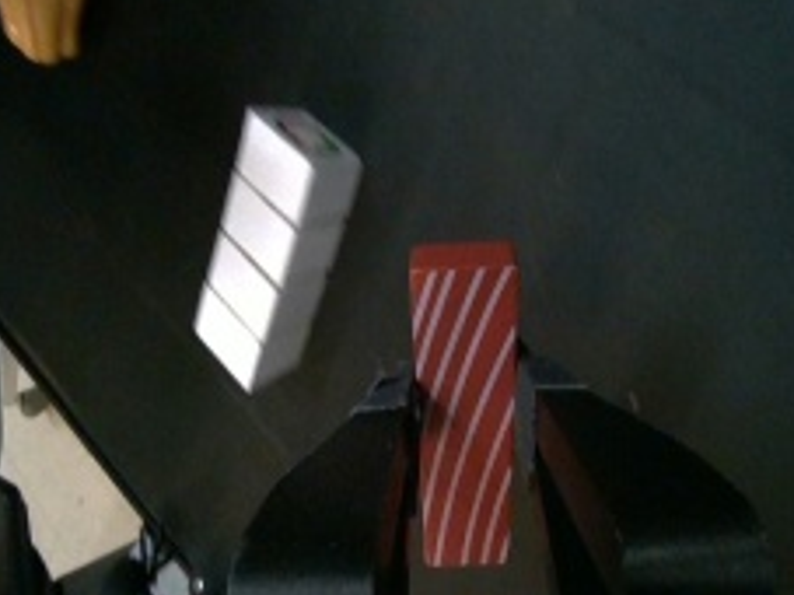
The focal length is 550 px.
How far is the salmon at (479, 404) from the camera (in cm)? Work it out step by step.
Physical span ≈ 1.9 cm
Edge pixels: (428, 404), (512, 404)
Span in pixels = 512 - 428 = 84 px
Distance from the camera = focal length × physical span / span in pixels = 550 × 1.9 / 84 = 12.4 cm
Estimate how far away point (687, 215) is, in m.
0.194
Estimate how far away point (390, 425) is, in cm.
10.6
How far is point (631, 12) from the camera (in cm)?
19.4
